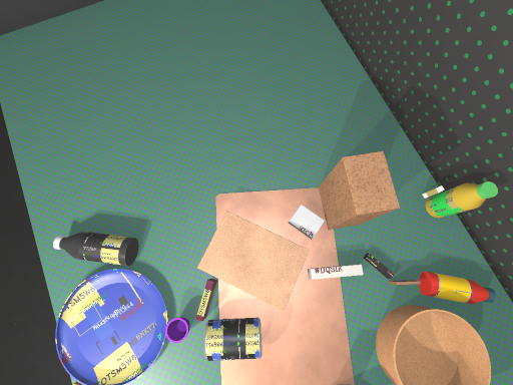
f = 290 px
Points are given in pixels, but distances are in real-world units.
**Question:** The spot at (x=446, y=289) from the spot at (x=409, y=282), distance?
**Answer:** 2.8 inches

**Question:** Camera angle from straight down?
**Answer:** 15 degrees

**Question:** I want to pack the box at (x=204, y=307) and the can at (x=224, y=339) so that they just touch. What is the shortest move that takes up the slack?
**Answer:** 0.3 inches

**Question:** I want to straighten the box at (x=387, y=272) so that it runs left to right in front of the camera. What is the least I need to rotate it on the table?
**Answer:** 43 degrees

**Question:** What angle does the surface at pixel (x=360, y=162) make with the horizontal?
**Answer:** 0 degrees

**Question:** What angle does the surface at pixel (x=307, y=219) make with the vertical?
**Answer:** 90 degrees

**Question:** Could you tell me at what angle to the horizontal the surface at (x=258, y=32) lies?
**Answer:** 0 degrees

